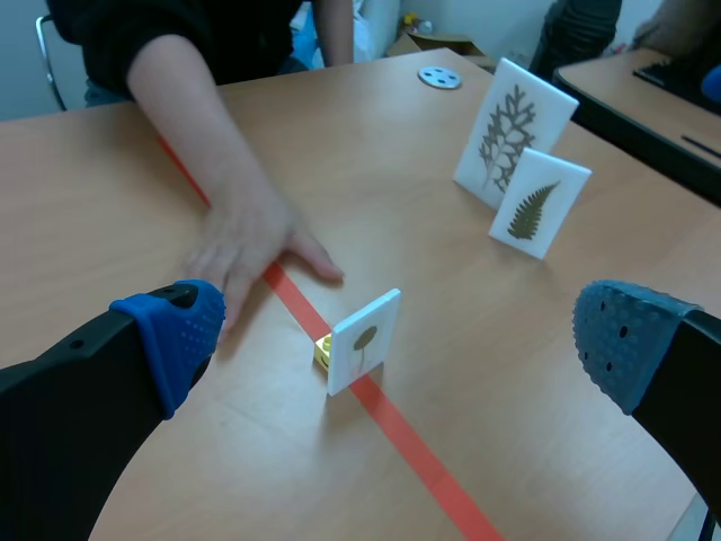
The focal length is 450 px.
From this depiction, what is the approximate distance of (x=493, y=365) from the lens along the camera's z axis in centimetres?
37.8

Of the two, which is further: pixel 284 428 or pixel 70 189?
pixel 70 189

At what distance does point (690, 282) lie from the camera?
0.498 m

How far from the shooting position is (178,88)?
426 mm

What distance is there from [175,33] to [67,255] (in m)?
0.250

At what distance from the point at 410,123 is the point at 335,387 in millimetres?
435

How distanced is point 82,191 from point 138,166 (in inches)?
2.45

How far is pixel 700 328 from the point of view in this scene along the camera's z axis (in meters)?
0.077

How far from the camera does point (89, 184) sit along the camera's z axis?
17.44 inches

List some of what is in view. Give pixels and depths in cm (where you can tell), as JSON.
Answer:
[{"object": "yellow block", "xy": [323, 351]}, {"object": "shorter card", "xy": [540, 203], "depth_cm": 44.5}]

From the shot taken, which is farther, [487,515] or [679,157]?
[679,157]

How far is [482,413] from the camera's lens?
1.139 ft

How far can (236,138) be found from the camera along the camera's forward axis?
1.395 feet

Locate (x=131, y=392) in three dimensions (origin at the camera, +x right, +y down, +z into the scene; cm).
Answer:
(-4.4, 2.1, 8.2)

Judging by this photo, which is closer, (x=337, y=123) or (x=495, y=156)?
(x=495, y=156)

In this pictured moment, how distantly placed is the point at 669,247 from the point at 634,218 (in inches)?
2.17

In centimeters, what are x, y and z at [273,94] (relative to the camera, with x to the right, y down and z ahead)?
(-12.8, -26.2, 62.1)

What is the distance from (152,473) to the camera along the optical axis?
28.1 cm
